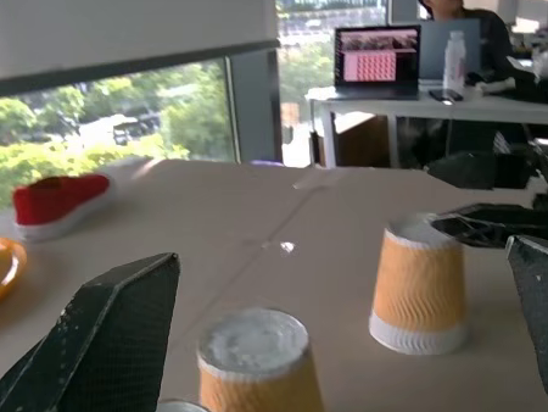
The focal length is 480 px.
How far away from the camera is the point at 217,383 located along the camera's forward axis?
0.689ft

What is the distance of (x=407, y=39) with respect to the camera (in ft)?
5.101

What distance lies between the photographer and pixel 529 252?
0.092 metres

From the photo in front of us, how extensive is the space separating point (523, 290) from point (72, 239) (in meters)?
0.526

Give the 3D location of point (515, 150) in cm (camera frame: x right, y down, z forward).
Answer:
(16.7, -3.8, 32.6)

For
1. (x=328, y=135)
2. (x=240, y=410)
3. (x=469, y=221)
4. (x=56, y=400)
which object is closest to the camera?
(x=56, y=400)

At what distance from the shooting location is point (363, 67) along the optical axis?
1.617m

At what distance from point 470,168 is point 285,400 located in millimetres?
211

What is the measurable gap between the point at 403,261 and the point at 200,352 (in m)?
0.154

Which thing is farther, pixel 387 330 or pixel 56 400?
pixel 387 330

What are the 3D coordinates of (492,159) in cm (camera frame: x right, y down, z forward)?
(14.9, -3.2, 32.3)

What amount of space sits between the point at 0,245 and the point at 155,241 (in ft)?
0.492

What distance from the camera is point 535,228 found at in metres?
0.284

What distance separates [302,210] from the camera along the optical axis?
0.597 metres

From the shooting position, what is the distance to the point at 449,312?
322mm

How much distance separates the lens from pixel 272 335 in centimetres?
23.1

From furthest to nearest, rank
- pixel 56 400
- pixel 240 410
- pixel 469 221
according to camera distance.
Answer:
pixel 469 221 → pixel 240 410 → pixel 56 400

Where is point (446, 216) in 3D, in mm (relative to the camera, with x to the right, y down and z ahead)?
(114, 7, 314)

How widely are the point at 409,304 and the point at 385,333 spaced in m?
0.034

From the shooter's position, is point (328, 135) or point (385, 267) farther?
point (328, 135)

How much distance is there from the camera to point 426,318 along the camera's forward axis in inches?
12.58

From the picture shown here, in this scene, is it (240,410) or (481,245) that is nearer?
(240,410)

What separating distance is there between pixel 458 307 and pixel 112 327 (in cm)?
30.2
